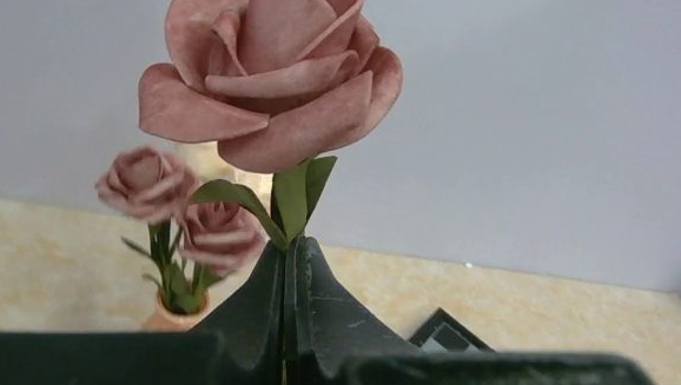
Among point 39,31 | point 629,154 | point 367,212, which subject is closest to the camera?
point 39,31

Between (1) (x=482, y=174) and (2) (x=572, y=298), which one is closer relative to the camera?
(1) (x=482, y=174)

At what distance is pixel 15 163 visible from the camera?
0.478 meters

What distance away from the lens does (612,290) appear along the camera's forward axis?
845 millimetres

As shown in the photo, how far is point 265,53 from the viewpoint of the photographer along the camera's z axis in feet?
0.339

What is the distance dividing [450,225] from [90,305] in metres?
0.446

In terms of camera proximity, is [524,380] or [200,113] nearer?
[524,380]

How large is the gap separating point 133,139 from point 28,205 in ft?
0.444

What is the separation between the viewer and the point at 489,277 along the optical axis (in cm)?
73.6

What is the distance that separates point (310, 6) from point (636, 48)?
0.600 m

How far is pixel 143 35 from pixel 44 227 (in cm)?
22.0

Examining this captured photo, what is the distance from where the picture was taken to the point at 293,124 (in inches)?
3.97

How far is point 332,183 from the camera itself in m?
0.595

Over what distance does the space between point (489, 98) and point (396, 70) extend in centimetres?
50.0

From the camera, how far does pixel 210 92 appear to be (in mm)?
102

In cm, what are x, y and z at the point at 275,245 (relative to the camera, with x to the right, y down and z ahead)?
(-1.8, 1.4, 13.5)

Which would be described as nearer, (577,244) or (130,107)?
(130,107)

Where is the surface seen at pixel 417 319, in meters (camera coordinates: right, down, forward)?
(0.088, 0.147, 0.604)

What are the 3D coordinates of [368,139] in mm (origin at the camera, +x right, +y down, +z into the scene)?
(29, -59, 572)

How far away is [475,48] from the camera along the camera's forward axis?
537 mm

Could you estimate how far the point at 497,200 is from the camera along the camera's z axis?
0.680 m

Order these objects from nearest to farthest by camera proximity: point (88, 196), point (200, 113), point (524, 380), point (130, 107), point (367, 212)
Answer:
point (524, 380) → point (200, 113) → point (130, 107) → point (88, 196) → point (367, 212)

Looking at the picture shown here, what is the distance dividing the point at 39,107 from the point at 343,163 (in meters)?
0.318
